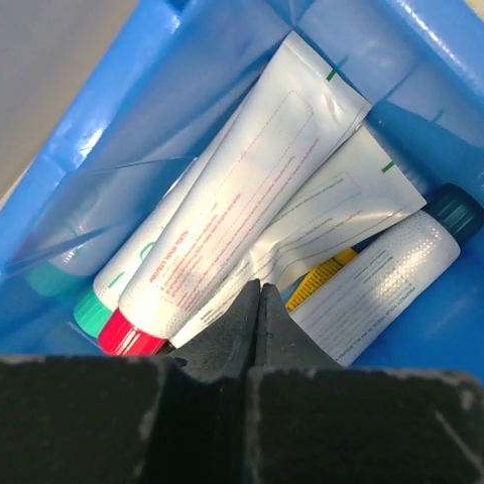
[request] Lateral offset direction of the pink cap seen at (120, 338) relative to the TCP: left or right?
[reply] Left.
